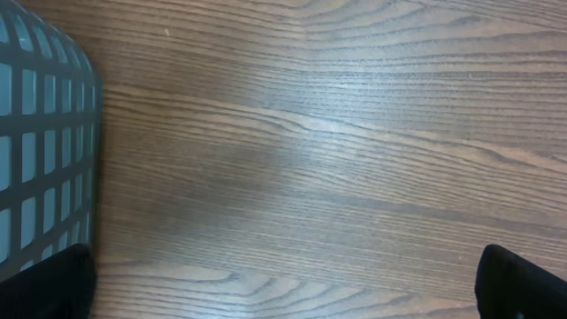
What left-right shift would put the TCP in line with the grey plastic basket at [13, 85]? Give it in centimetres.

Left: 13.3 cm

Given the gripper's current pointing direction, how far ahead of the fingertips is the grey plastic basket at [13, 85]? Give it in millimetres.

101 mm

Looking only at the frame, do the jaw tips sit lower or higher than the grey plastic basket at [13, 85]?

Lower

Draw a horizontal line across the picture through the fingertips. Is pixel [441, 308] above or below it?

Below

